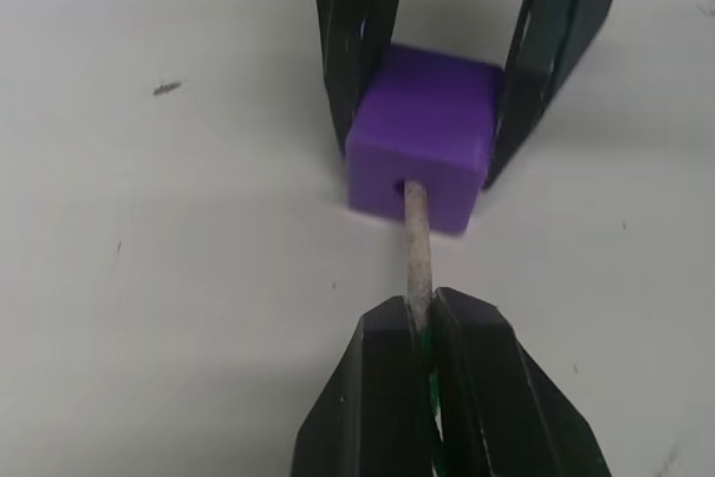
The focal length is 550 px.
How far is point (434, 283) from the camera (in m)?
0.126
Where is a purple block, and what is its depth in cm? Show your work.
Pixel: (421, 129)
Endpoints: (355, 120), (488, 153)
Span in pixels = sqrt((488 - 355)^2 + (153 - 120)^2) = 137 px
Physical span: about 2.7 cm
Distance = focal length * physical span / span in pixels = 550 * 2.7 / 137 = 10.8 cm
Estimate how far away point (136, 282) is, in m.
0.126
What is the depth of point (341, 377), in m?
0.075
